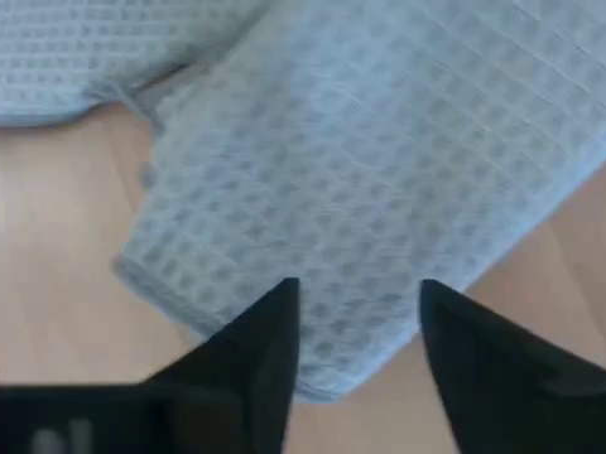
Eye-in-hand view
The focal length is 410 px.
In this wrist-cam shot, should you move up or down to point straight at the towel seen at x=368, y=164?
up
